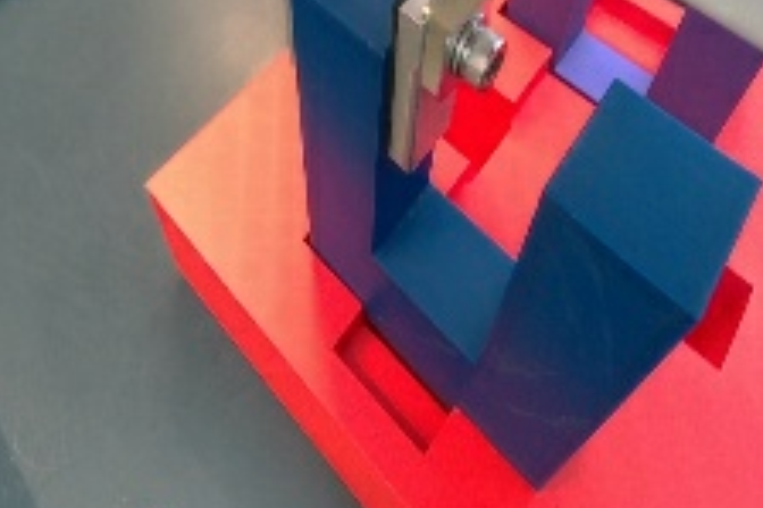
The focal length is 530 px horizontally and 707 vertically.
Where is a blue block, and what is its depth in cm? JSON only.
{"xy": [631, 240], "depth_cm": 9.8}
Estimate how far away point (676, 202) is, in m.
0.102
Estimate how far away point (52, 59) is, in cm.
33.0
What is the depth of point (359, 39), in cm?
12.3
